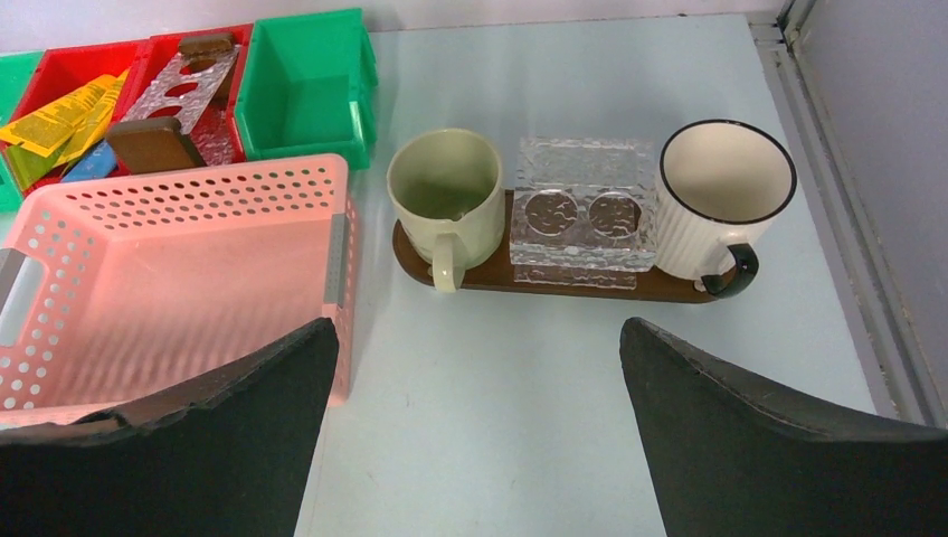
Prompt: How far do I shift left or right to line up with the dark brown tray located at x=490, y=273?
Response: 0.4 inches to the right

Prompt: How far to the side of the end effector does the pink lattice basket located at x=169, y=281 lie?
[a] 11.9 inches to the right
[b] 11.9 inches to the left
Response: b

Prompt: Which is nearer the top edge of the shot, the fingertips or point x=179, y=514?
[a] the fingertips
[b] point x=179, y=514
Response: a

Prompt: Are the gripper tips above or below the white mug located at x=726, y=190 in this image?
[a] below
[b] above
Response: a

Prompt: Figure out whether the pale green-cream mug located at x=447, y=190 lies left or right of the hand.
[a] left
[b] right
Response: a

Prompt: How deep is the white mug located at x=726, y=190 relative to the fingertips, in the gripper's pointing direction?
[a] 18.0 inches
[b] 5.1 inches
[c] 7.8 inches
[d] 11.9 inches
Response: c

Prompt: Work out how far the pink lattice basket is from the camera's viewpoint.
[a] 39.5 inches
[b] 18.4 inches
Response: b

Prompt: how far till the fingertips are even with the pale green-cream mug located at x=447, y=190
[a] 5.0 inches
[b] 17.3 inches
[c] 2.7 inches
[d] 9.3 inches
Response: d

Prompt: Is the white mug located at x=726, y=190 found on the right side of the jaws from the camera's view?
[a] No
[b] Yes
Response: b

